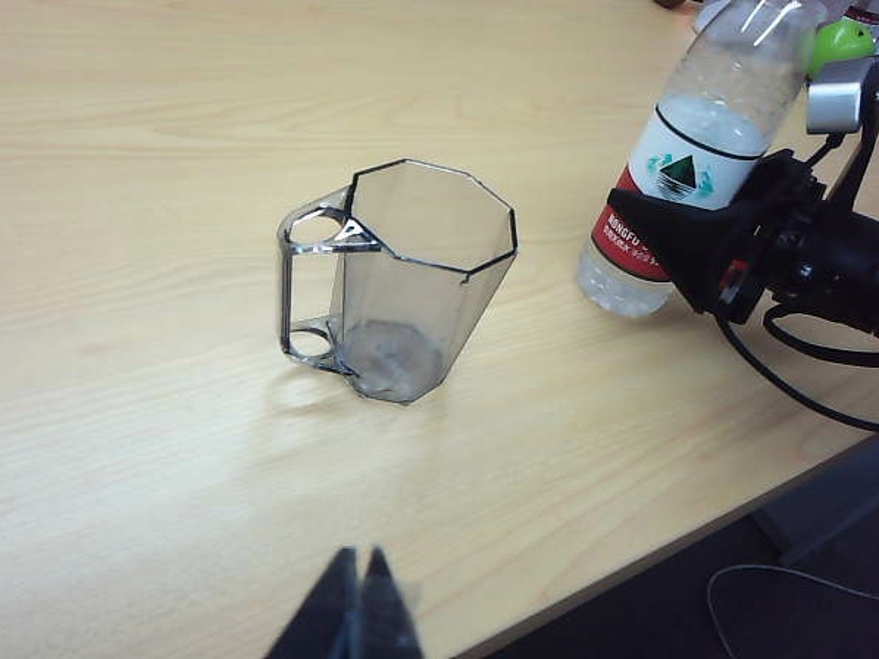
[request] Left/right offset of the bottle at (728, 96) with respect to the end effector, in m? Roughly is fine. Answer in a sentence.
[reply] For the fingers to line up with the bottle at (728, 96), the hand should shift 0.16 m right.
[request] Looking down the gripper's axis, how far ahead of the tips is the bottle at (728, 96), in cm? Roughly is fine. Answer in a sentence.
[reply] The remaining forward travel before the fingers are even with the bottle at (728, 96) is 29 cm.
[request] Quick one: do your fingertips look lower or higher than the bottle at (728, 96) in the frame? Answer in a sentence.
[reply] The fingertips are lower in the frame.
